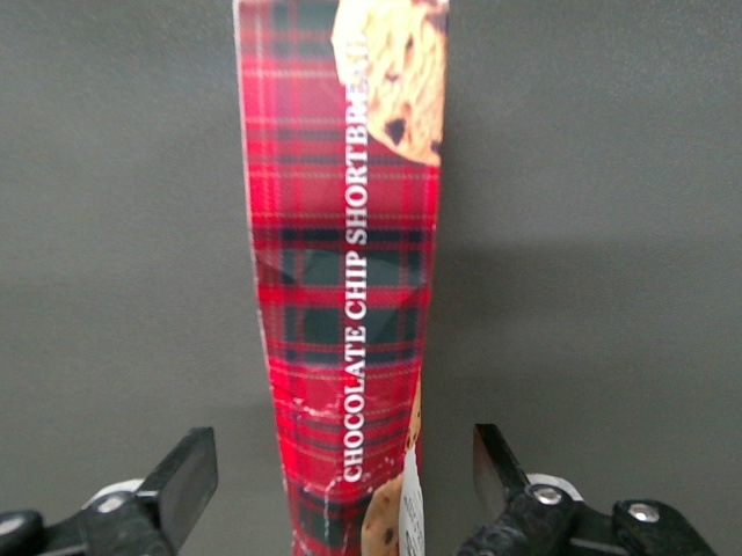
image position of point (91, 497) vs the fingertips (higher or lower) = lower
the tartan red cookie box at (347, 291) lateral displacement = right: 0.7 cm
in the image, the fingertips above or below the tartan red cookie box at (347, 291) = below
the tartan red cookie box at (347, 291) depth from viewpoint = 8.5 cm
